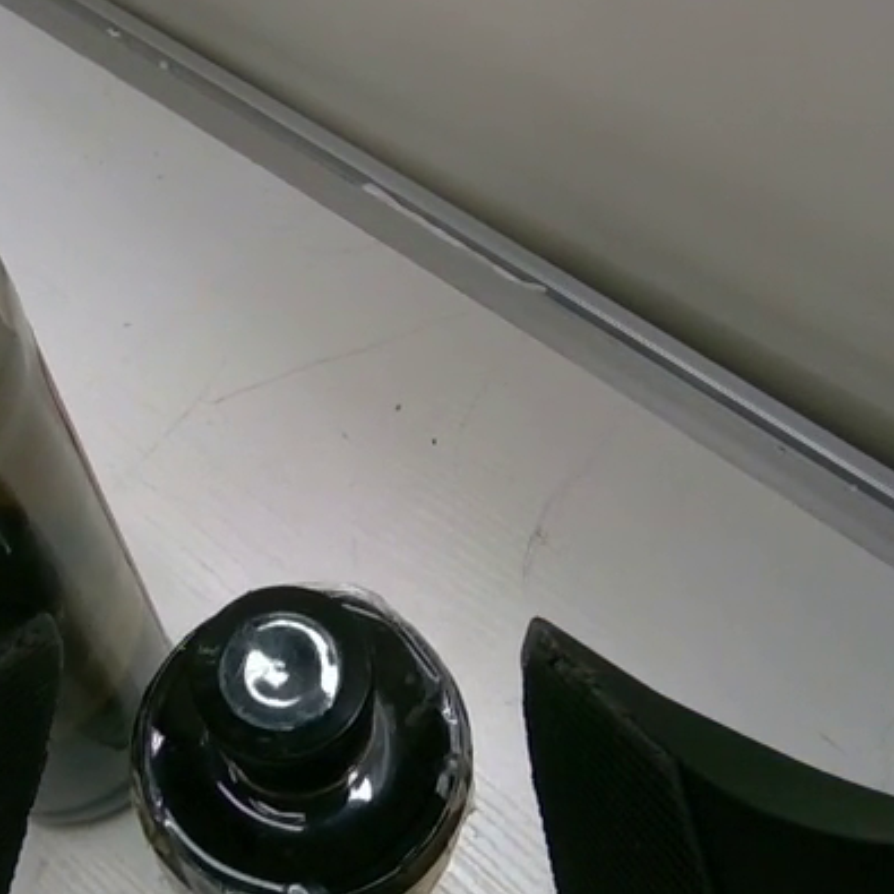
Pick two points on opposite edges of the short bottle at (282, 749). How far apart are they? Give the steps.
True span ~ 5.8 cm
Opposite edges: (163, 663), (445, 868)
Apparent span = sqrt((445 - 163)**2 + (868 - 663)**2) = 349 px
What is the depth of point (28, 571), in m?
0.14
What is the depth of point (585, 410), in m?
0.31
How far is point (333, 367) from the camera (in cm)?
32.1
